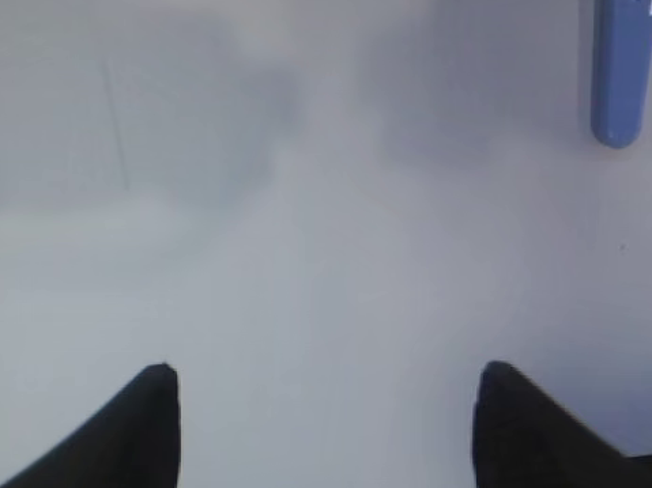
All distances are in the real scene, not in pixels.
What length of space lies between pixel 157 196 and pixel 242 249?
0.034 meters

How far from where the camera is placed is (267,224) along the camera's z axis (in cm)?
23.0

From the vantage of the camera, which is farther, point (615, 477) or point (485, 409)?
point (485, 409)

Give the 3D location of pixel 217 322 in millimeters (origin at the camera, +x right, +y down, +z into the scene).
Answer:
(-38, 28, 236)

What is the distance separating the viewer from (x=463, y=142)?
23.0cm

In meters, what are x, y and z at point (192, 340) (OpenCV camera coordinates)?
(-0.047, 0.034, 0.236)

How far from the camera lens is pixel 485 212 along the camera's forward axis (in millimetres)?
237

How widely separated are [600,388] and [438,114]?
0.401ft

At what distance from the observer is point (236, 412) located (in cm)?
24.5

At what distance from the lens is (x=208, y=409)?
0.243m

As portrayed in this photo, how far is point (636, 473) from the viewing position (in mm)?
84

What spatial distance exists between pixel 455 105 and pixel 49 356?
164mm

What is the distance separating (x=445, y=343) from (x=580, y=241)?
61 mm

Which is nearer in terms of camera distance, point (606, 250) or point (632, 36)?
point (632, 36)

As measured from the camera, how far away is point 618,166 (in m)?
0.238

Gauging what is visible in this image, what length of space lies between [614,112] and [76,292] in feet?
0.627

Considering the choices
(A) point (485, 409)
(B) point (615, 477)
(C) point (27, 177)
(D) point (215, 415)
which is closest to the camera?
(B) point (615, 477)

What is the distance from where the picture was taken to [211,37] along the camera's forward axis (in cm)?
21.3

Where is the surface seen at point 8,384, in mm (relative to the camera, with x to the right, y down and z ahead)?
(-110, 49, 233)

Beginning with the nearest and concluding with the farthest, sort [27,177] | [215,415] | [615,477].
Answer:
[615,477], [27,177], [215,415]

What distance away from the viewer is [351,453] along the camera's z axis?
25.3 cm
